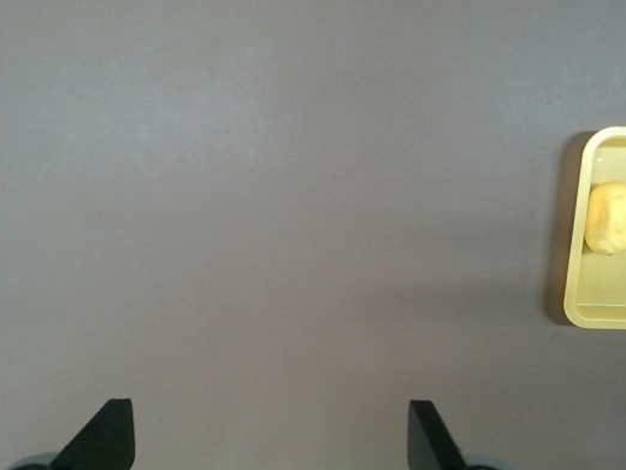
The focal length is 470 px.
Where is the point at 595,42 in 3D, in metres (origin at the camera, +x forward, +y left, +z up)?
(0.598, -0.353, 0.240)

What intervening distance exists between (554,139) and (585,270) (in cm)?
18.3

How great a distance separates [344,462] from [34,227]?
57.1 cm

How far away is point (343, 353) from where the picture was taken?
2.178 ft

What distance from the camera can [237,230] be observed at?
25.43 inches

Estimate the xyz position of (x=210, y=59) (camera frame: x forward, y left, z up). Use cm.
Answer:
(61.7, 13.5, 23.0)

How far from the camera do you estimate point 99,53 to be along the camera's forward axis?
0.620 m

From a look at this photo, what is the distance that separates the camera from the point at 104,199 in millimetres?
647

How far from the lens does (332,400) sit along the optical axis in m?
0.674

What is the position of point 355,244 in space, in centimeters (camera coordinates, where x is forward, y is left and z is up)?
(64.3, -5.8, -1.3)

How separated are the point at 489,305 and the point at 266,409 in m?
0.353

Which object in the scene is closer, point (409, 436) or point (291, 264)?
point (409, 436)

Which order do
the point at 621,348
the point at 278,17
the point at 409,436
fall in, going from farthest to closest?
the point at 621,348, the point at 278,17, the point at 409,436

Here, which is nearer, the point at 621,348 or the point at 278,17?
the point at 278,17

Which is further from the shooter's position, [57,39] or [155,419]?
[155,419]

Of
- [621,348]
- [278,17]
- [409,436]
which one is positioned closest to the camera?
[409,436]

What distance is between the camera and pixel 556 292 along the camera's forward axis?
0.642 meters

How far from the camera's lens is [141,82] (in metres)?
0.623

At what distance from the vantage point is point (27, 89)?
0.629 meters

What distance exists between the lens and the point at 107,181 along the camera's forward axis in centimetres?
64.3

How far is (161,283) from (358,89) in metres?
0.380

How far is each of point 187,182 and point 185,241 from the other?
0.269 ft

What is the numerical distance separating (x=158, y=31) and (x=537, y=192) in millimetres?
542
